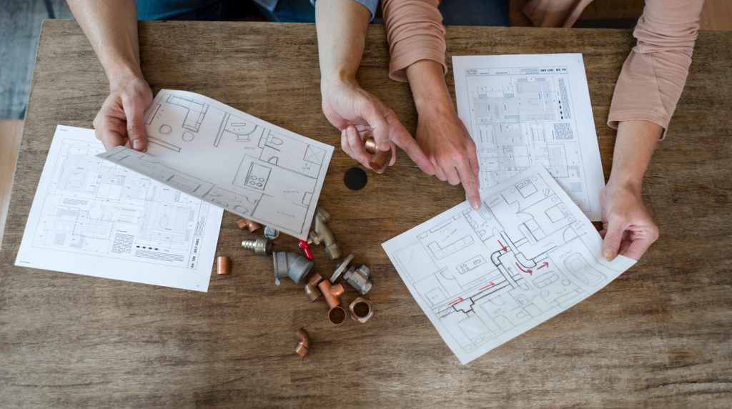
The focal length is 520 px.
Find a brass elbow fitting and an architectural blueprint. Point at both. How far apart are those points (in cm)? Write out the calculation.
Brass elbow fitting: pixel (324, 234), depth: about 67.9 cm
Architectural blueprint: pixel (503, 263), depth: about 68.9 cm
Gap in the image plane: about 23.9 cm
Depth gap = 68.9 - 67.9 = 1.0 cm
Distance = sqrt(gap in the image plane^2 + depth gap^2) = sqrt(23.9^2 + 1.0^2) = 23.9 cm
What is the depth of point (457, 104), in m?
0.765
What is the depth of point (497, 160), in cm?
74.1
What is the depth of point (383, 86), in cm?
77.0
